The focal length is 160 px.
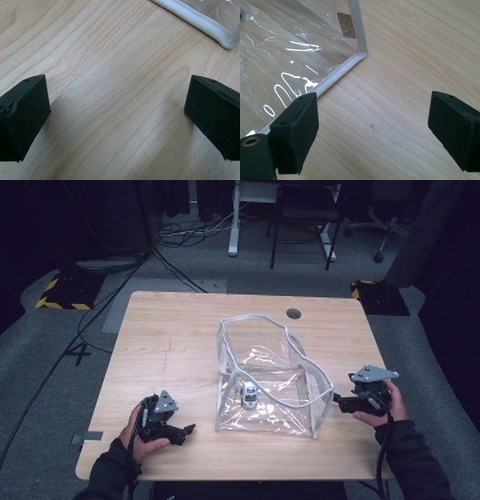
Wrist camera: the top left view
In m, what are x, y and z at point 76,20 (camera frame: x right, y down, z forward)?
(-0.036, -0.057, 0.131)

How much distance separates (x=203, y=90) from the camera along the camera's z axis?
0.086 m

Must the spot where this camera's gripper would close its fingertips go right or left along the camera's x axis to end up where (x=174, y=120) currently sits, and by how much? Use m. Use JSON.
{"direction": "right", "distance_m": 0.039}

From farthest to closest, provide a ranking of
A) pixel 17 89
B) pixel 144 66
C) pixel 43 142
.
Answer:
pixel 144 66, pixel 43 142, pixel 17 89

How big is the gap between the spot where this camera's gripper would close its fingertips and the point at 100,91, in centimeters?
1.2

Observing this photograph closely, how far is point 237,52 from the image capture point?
0.134m

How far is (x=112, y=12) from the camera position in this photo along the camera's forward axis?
0.138m

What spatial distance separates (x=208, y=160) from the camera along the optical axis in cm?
10.1

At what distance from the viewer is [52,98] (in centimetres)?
10.6

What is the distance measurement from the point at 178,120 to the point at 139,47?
6.0cm

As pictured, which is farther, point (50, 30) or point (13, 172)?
point (50, 30)

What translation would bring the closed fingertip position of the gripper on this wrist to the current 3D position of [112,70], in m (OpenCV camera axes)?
(-0.002, -0.009, 0.010)

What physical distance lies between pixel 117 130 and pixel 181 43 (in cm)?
8.5

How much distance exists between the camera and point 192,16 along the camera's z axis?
0.136 m

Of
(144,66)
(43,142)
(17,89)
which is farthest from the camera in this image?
(144,66)

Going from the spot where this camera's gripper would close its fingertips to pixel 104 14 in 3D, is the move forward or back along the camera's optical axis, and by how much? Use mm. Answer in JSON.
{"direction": "forward", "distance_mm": 28}

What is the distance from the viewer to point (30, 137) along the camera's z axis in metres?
0.072

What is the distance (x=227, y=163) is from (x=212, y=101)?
0.049 meters

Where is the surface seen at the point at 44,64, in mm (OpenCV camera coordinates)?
(-55, -18, 114)

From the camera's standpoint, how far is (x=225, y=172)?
0.100 m

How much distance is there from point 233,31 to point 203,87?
0.088 meters

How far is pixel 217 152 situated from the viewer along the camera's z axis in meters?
0.104

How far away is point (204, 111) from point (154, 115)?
3.1cm

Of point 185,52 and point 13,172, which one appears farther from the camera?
point 185,52

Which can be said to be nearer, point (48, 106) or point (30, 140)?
point (30, 140)

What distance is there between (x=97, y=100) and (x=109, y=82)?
0.61 inches

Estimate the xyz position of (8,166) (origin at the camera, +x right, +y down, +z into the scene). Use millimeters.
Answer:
(-63, 44, 87)
